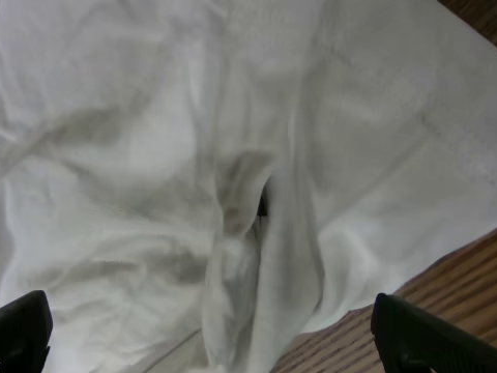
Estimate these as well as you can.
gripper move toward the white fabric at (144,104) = 31 mm left, 44 mm up and 67 mm forward
